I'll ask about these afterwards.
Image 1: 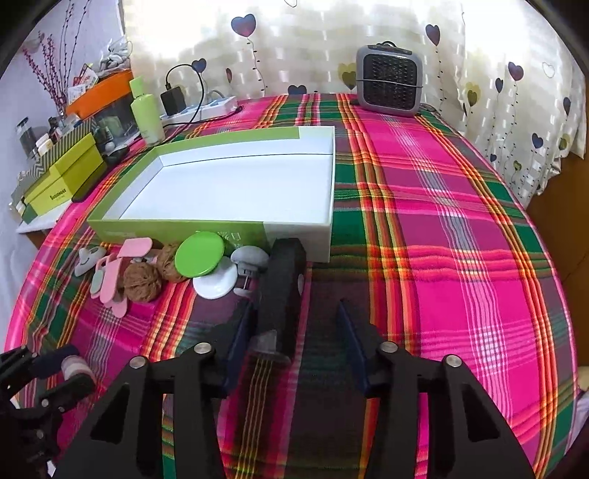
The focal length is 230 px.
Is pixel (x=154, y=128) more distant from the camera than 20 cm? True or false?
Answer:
True.
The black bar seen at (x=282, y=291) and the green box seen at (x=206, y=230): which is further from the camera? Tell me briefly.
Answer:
Probably the green box.
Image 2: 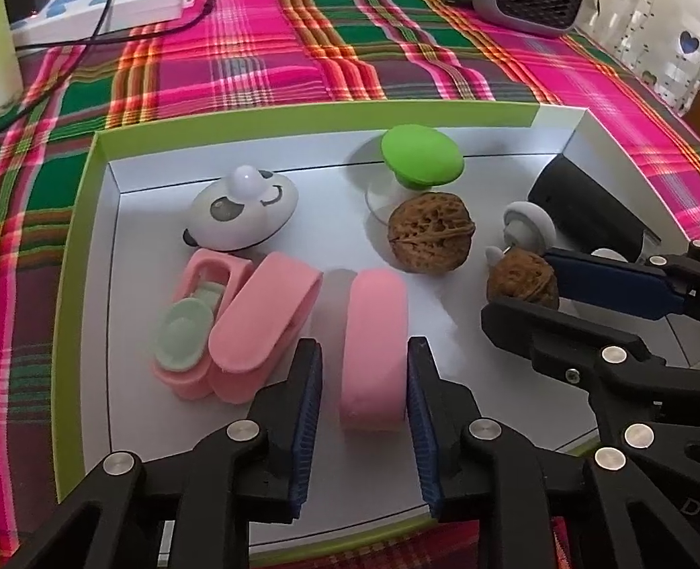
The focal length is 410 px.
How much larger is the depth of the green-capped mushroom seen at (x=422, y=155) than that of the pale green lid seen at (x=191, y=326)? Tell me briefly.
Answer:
Just about 3.7 cm.
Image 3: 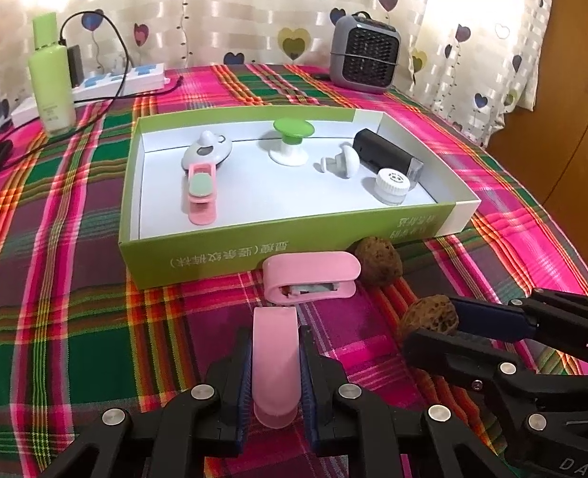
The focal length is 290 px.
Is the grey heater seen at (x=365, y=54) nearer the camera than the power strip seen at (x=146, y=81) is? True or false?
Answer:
False.
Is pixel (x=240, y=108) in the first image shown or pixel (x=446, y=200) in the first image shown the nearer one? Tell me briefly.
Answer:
Closer: pixel (x=446, y=200) in the first image shown
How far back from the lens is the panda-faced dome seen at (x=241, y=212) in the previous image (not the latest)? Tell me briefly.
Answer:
Roughly 13.2 cm.
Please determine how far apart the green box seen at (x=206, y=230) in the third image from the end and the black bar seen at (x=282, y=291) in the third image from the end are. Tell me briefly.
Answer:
6.6 cm
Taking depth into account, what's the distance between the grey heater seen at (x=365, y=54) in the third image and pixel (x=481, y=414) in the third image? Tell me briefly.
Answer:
approx 47.6 cm
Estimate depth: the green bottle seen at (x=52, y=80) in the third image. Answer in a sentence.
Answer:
The camera is 19.9 cm from the green bottle seen at (x=52, y=80) in the third image.
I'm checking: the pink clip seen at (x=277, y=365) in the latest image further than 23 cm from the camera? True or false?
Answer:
False.
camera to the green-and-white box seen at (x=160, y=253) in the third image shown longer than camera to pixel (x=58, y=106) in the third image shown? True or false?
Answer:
False.
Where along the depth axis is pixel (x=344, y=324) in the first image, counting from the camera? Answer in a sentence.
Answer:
The depth is 10.2 cm.
